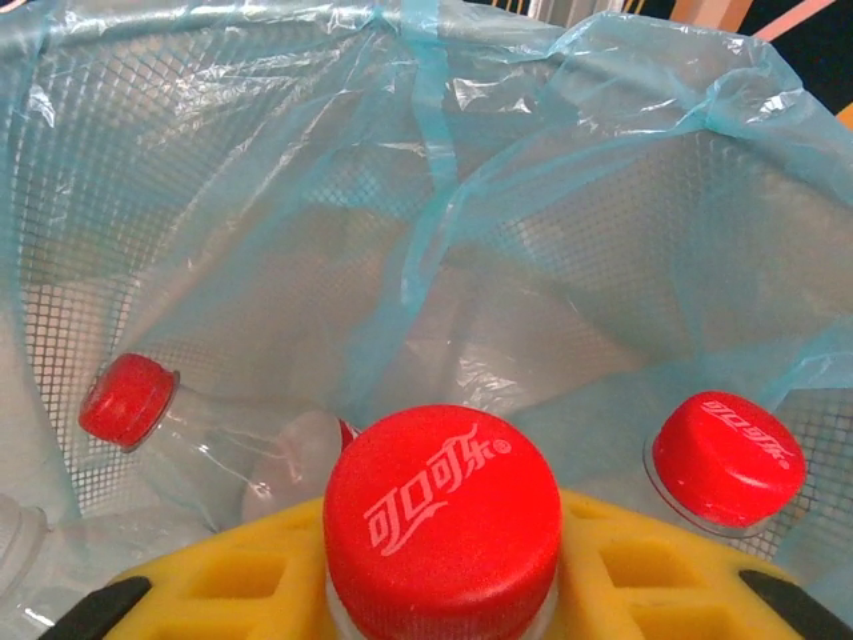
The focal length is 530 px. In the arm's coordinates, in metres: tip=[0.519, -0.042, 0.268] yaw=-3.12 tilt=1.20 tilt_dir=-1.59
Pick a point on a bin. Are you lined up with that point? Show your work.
Bin: pixel (268, 200)
Going straight down, the gripper lands at: (437, 520)
Error right in the picture: about -0.054 m
Error up in the picture: about 0.113 m
Picture right, in the arm's axes = (cos(yaw), sin(yaw)) = (cos(-3.12), sin(-3.12)) = (-1.000, -0.022)
Picture up, in the arm's axes = (-sin(yaw), cos(yaw)) = (0.022, -1.000)
Move = error right * picture right + error up * picture up = -0.054 * (-1.000, -0.022) + 0.113 * (0.022, -1.000) = (0.056, -0.112) m
New position = tip + move = (0.519, -0.042) + (0.056, -0.112) = (0.575, -0.154) m
Length of the move = sqrt(0.056^2 + (-0.112)^2) = 0.125 m
Lined up (within 0.02 m)? 0.125 >= 0.02, so no
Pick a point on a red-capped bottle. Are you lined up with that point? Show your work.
Red-capped bottle: pixel (440, 514)
Going straight down, the gripper lands at: (437, 520)
Error right in the picture: about -0.003 m
Error up in the picture: about -0.012 m
Picture right, in the arm's axes = (cos(yaw), sin(yaw)) = (cos(-3.12), sin(-3.12)) = (-1.000, -0.022)
Picture up, in the arm's axes = (-sin(yaw), cos(yaw)) = (0.022, -1.000)
Move = error right * picture right + error up * picture up = -0.003 * (-1.000, -0.022) + (-0.012) * (0.022, -1.000) = (0.003, 0.012) m
New position = tip + move = (0.519, -0.042) + (0.003, 0.012) = (0.522, -0.030) m
Length of the move = sqrt(0.003^2 + 0.012^2) = 0.012 m
Lined up (within 0.02 m)? 0.012 < 0.02, so yes
